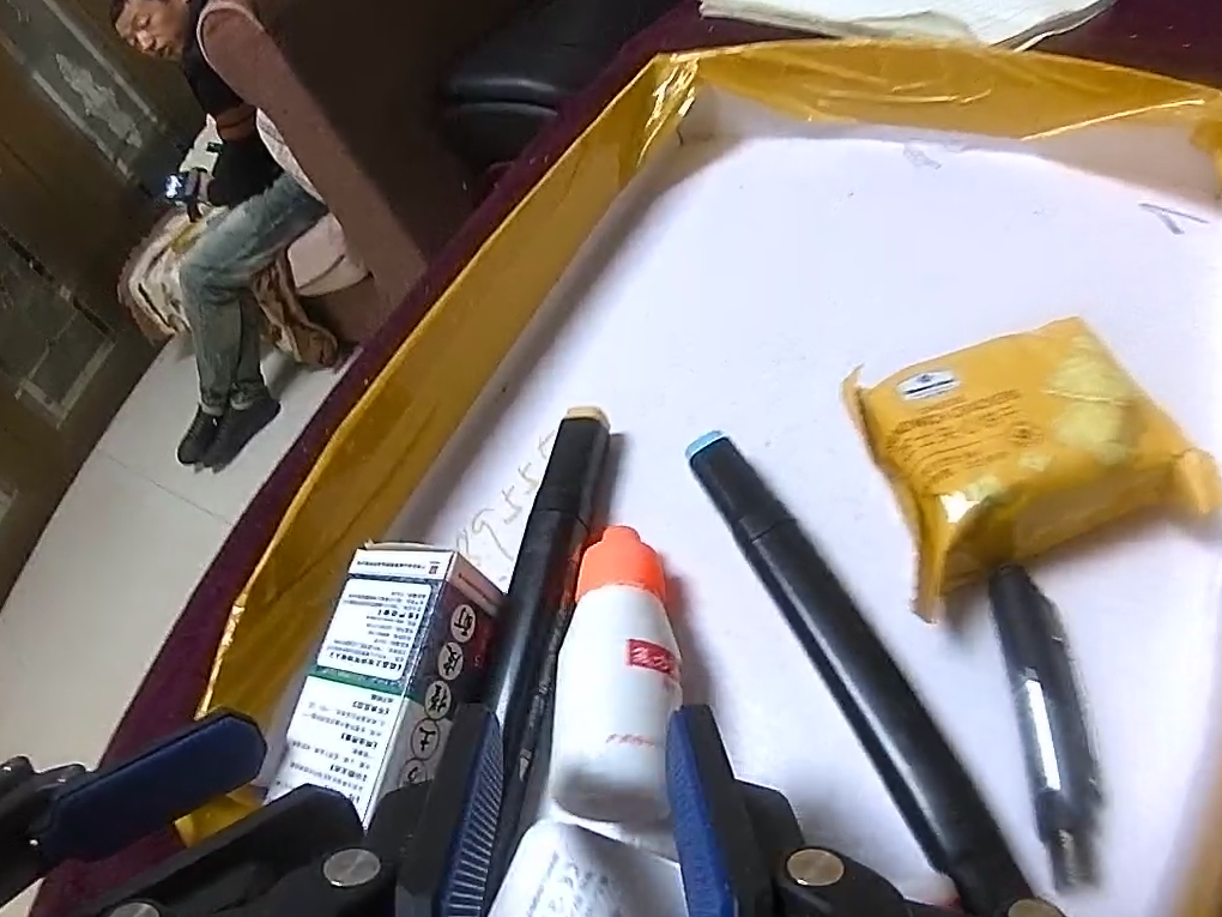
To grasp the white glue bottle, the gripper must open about 25 millimeters.
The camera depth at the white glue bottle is 142 millimeters.
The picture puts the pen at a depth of 119 millimeters.
